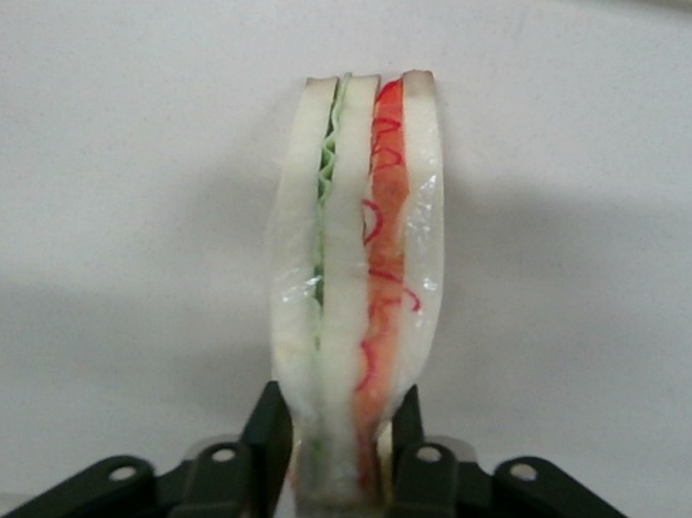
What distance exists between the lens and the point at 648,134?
200mm

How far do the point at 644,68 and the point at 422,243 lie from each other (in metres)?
0.12

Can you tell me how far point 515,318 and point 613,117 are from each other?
0.288ft

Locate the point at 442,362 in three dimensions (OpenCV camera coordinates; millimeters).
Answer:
(41, 43, 231)

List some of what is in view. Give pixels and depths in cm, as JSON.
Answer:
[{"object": "sandwich", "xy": [360, 256], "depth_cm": 14.3}, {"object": "tray", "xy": [608, 171], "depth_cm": 20.4}]

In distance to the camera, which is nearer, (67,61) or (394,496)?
(394,496)

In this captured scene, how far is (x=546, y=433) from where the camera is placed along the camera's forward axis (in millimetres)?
240

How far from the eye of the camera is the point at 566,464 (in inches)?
9.63

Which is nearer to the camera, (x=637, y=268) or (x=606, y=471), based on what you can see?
(x=637, y=268)

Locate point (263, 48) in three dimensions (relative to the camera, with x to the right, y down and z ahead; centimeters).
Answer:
(-2.9, -7.5, 19.6)

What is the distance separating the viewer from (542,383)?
233mm

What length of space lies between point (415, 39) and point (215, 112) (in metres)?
0.08

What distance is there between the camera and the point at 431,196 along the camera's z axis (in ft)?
0.49

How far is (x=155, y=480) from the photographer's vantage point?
0.12 m

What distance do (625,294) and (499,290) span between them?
0.173 ft

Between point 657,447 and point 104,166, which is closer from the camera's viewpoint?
point 104,166

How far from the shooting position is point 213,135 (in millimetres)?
206

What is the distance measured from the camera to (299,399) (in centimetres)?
14.1
